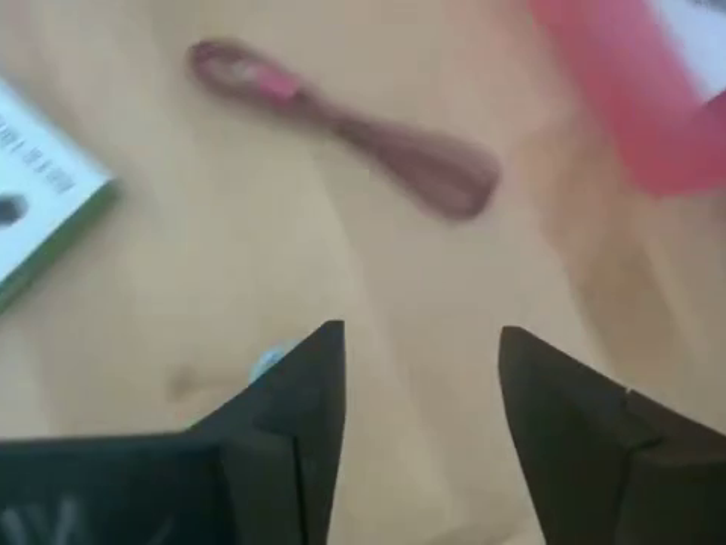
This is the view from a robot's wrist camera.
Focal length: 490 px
- nearer item, point 103,143 vs point 303,498: point 303,498
- lens-to-point 525,126 distance: 243 millimetres
- 3D dist point 303,498 to point 614,264: 217 millimetres
